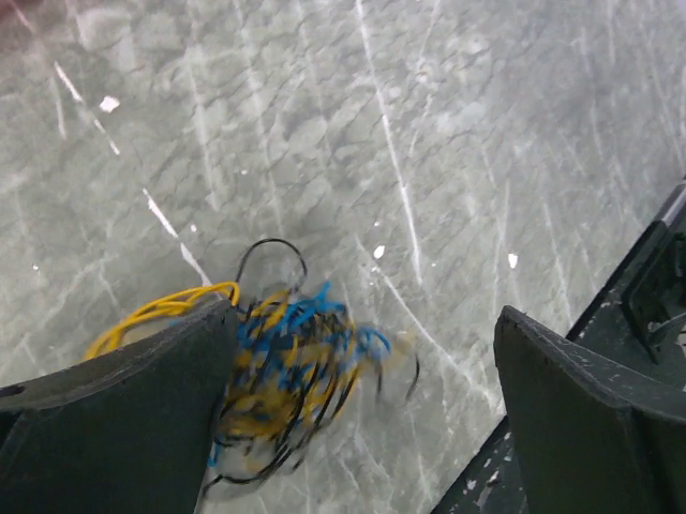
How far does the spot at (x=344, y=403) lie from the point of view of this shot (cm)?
Somewhere near 23 centimetres.
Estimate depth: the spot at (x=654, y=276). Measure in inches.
I'd say 15 inches.
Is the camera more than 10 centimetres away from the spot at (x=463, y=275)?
yes
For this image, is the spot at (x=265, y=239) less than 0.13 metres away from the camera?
no
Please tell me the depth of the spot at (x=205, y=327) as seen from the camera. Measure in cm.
Looks like 13 centimetres.
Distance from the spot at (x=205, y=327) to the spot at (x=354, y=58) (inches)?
8 inches or so.
